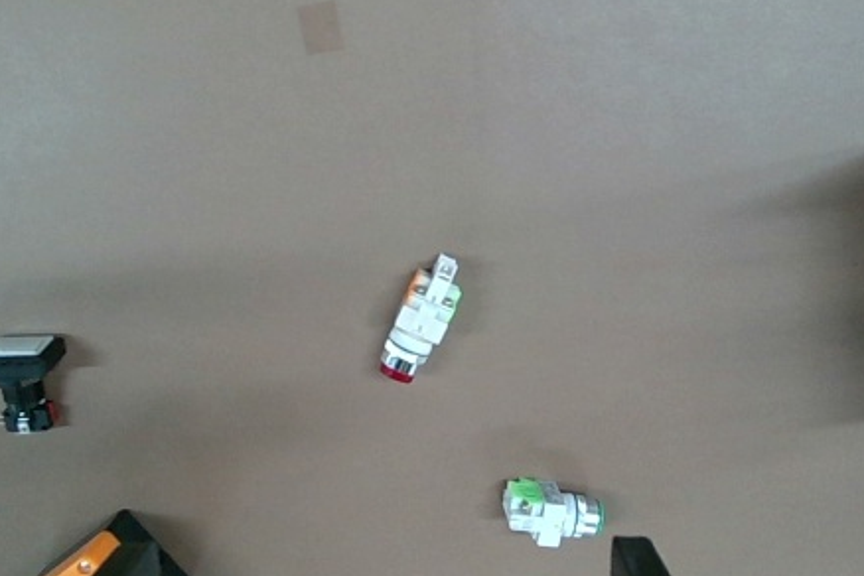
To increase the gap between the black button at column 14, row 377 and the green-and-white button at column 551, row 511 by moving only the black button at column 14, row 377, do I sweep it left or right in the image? Left
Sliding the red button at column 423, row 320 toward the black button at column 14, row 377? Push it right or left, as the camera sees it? Left
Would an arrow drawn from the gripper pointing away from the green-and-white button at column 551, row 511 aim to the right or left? Left
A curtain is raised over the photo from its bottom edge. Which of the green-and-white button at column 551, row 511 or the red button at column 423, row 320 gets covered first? The green-and-white button
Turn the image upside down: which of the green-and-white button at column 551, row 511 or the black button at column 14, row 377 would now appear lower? The black button
